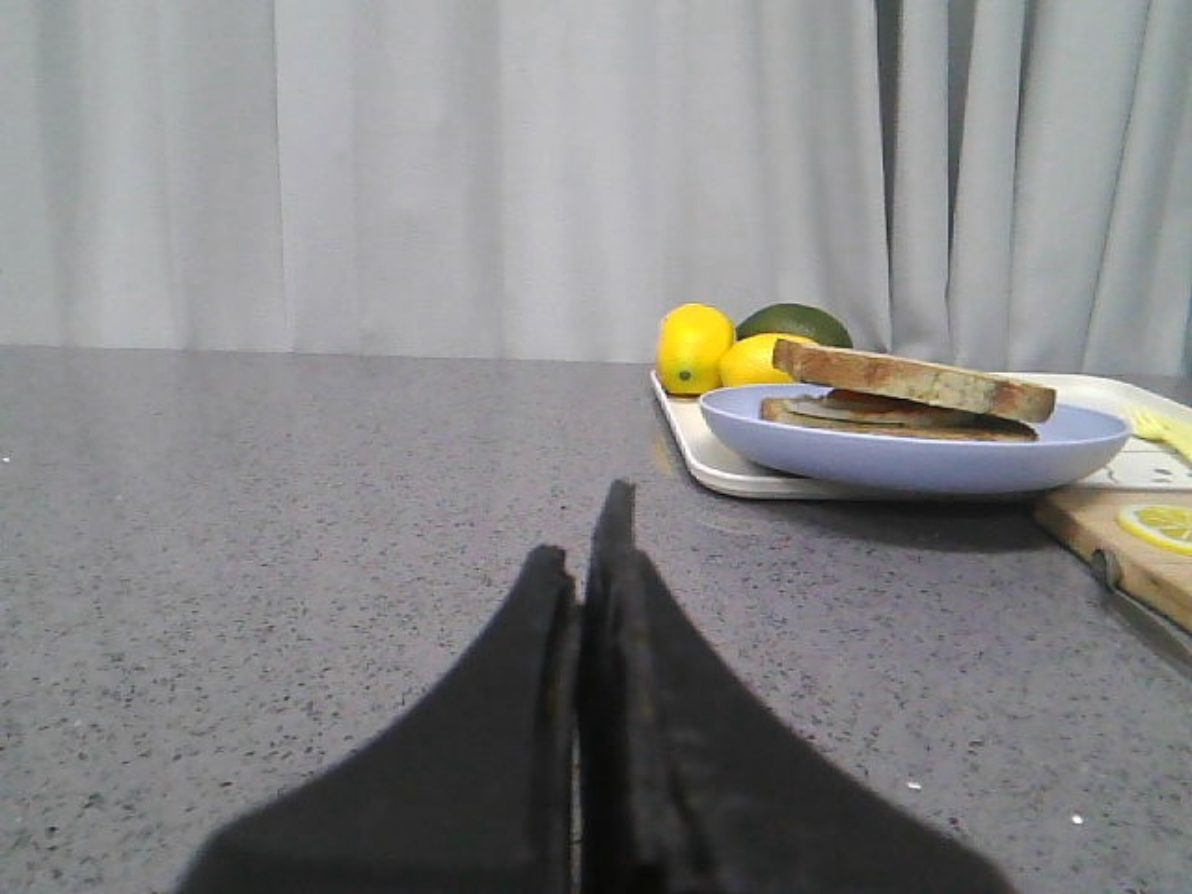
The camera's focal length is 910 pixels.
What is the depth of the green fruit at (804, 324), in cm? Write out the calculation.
Physical size ≈ 7.3 cm
Endpoints: (746, 320), (847, 327)
Apparent size = √((847 − 746)² + (327 − 320)²) = 101 px
Distance from the camera = focal length × physical size / apparent size = 910 × 7.3 / 101 = 65.8 cm
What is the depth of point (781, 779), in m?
0.07
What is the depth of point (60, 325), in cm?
77.6
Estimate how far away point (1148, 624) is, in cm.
35.1
